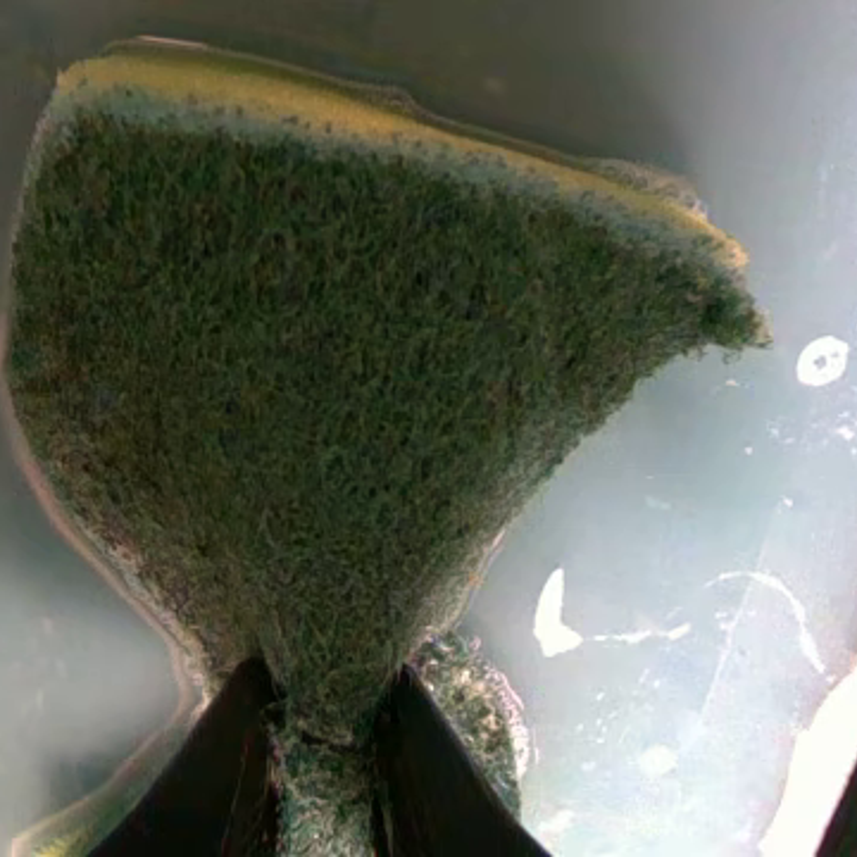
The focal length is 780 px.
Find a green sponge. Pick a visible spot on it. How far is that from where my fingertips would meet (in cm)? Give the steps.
Where the fingertips would meet: at (315, 703), depth ≈ 9.5 cm
Green sponge: at (355, 298), depth ≈ 7.3 cm
Ahead = object depth − fingertip depth = 7.3 − 9.5 = -2.2 cm
Right of the fingertips ≈ 0.4 cm
Down from the fingertips ≈ -4.6 cm
Distance = √(ahead² + right² + down²) = √((-2.2)² + 0.4² + (-4.6)²) = 5.1 cm
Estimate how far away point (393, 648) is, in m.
0.08
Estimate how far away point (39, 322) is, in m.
0.08
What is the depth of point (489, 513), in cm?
7.9
